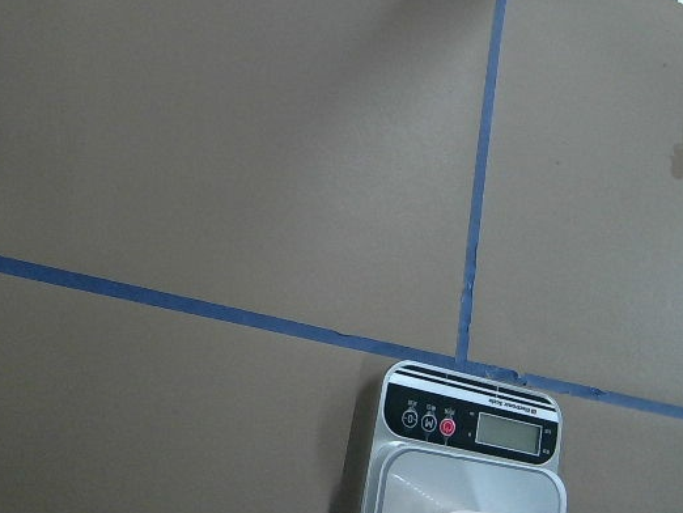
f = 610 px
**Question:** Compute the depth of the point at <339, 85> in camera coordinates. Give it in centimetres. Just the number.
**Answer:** 46.2

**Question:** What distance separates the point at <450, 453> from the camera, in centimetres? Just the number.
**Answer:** 40.4

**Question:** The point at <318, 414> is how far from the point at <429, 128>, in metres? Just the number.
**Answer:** 0.237

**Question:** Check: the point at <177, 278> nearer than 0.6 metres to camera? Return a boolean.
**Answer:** True

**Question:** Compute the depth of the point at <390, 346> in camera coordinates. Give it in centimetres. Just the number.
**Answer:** 43.9

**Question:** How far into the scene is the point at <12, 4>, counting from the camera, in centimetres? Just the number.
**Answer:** 38.5

